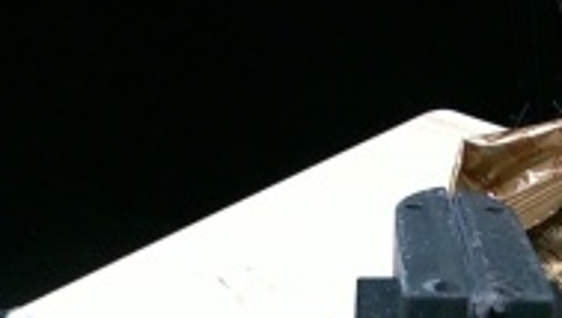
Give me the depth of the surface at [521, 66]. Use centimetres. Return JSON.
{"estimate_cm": 137.4}
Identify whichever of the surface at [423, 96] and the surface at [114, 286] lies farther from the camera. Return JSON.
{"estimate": "surface at [423, 96]"}
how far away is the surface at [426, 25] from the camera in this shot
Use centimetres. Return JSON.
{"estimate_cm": 121.4}
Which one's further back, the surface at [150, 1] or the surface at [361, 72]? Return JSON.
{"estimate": "surface at [361, 72]"}
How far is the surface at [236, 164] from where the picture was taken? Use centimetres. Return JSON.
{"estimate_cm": 110.1}
